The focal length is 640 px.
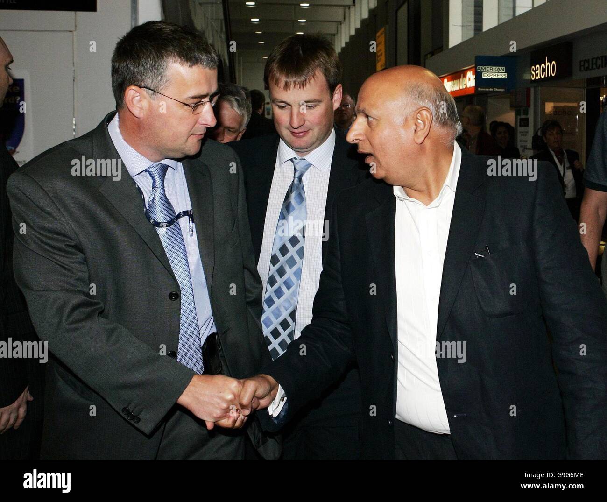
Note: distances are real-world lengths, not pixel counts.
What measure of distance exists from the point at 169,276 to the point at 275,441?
86 cm

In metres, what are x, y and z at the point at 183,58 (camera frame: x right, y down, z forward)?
(-0.42, -0.68, 2.24)

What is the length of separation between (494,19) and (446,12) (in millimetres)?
2703

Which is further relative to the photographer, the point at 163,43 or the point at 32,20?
the point at 32,20

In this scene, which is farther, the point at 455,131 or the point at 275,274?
the point at 275,274

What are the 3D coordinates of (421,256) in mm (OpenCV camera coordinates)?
(405, 19, 2186)

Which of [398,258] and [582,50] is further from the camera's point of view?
[582,50]

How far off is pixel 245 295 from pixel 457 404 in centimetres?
95

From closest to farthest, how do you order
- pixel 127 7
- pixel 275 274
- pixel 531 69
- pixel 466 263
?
pixel 466 263
pixel 275 274
pixel 127 7
pixel 531 69

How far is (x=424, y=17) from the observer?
20984mm

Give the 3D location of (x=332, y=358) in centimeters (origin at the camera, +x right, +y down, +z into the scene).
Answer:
(12, 43, 254)

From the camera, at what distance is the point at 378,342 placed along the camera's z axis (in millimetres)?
2260

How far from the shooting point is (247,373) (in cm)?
247

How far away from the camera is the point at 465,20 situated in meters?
17.8

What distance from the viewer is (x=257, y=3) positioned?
2697 cm

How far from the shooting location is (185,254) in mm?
2281

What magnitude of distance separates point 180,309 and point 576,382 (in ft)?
4.33

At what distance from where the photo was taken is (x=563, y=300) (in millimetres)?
1987

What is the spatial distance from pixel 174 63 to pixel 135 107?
21 centimetres

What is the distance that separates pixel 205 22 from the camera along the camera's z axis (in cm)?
660

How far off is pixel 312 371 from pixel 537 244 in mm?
980

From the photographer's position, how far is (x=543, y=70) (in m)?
12.6

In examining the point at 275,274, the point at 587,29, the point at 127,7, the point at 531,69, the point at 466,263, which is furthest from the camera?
the point at 531,69
